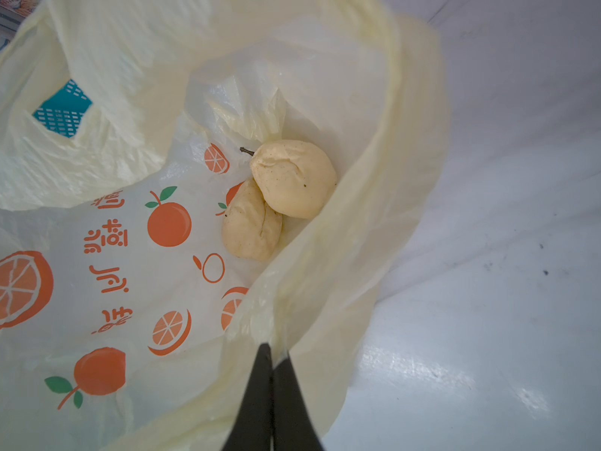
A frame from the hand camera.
- Distance from pixel (x=426, y=270) to the pale-yellow plastic bag at pixel (x=36, y=175), in cm? Roughly is fine. Number only.
= 28
- Is the pale-yellow plastic bag at pixel (x=36, y=175) less than 5cm out from the lens?
= No
- At what distance from the camera does pixel (x=531, y=342) appear, in cm? Roughly is fine. Number only.
= 21
- please estimate depth for pixel (x=22, y=116)
(Unit: cm) Roughly is fine. Number only.
= 10
- What depth does the camera see pixel (x=465, y=379) at, in cm? Roughly is fine. Number only.
= 23
